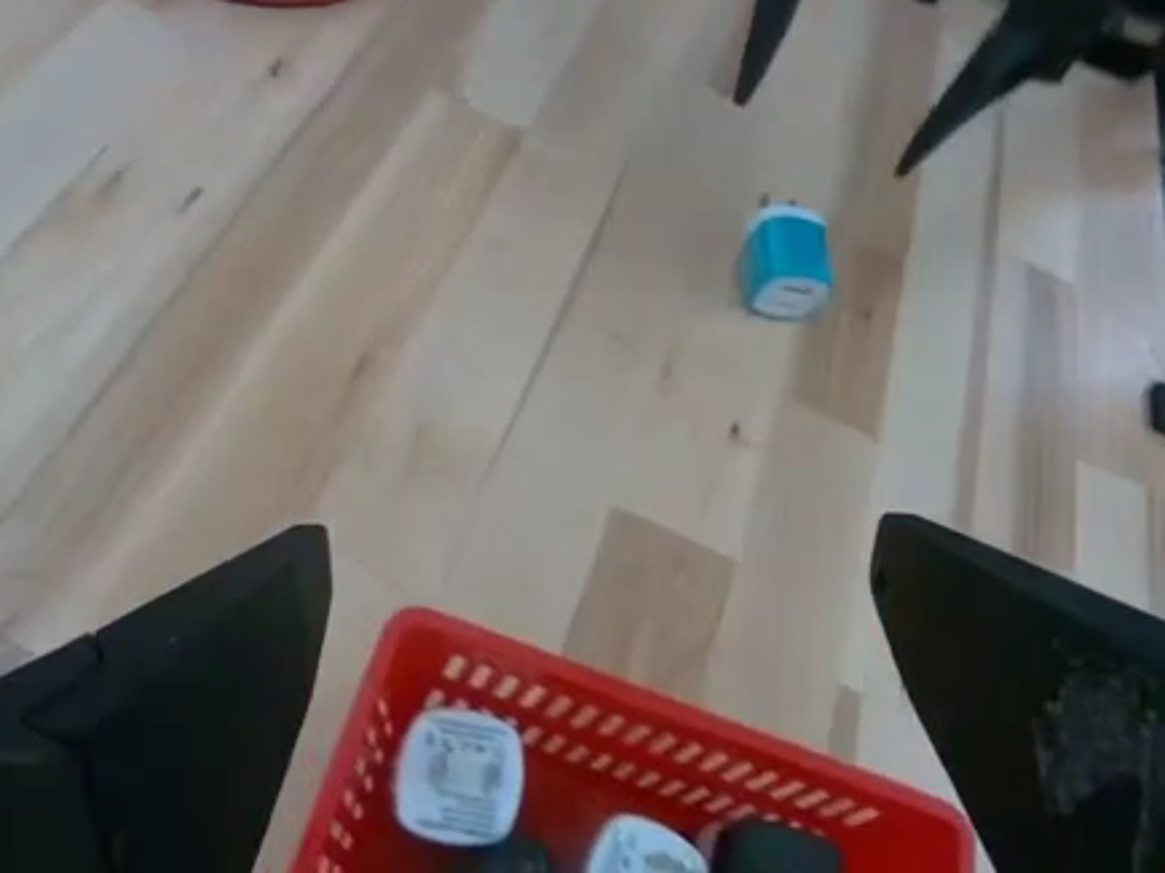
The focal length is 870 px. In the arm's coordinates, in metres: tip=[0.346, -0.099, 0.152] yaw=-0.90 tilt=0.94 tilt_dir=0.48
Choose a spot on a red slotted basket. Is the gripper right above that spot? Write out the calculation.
Red slotted basket: at (630, 753)
Spot straight below the gripper: (444, 744)
Offset right in the image ≈ 0.048 m
Offset up in the image ≈ 0.001 m
Image right, in the arm's axes = (cos(yaw), sin(yaw)) = (cos(-0.90), sin(-0.90)) = (0.622, -0.783)
Image up, in the arm's axes = (-sin(yaw), cos(yaw)) = (0.783, 0.622)
Move = offset right × image right + offset up × image up = 0.048 × (0.622, -0.783) + 0.001 × (0.783, 0.622) = (0.031, -0.037) m
Target = tip + move = (0.346, -0.099) + (0.031, -0.037) = (0.377, -0.136) m
Length of the move = √(0.031² + (-0.037)²) = 0.048 m
Lined up (within 0.02 m)? 0.048 ≥ 0.02, so no
